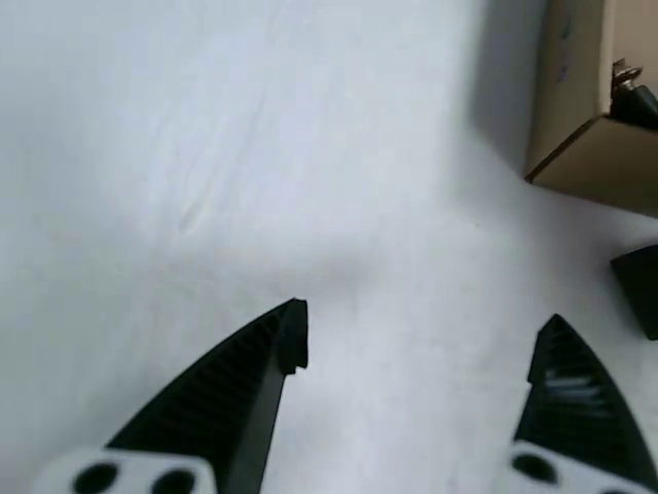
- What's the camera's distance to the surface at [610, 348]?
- 18.7cm
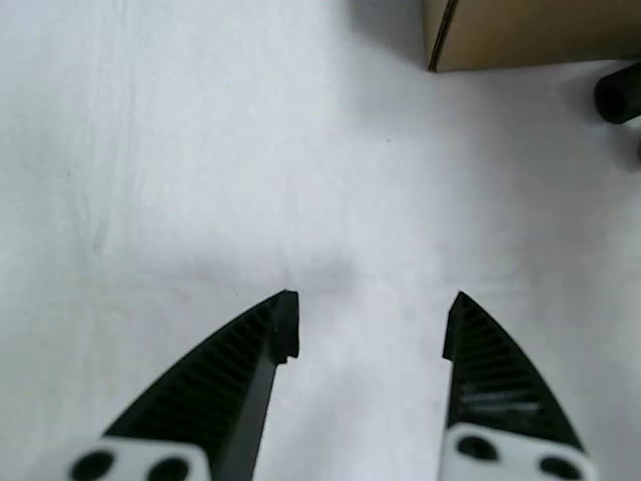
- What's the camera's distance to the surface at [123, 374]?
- 16.8cm
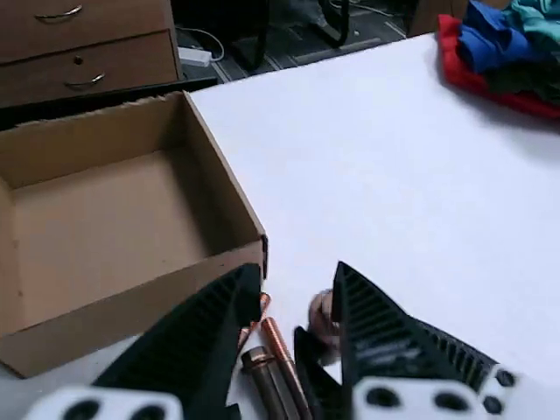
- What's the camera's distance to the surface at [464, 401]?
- 7.2cm
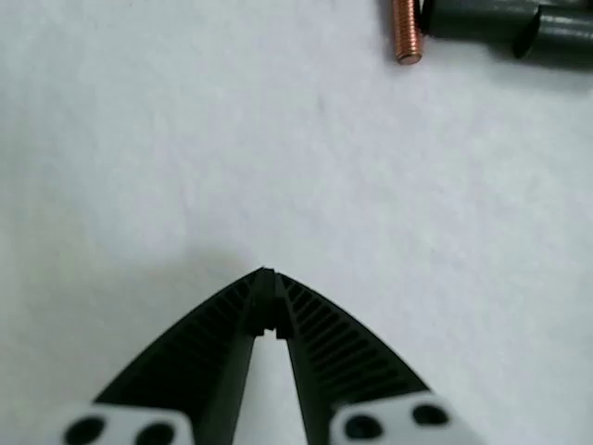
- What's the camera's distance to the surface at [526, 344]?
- 15.6cm
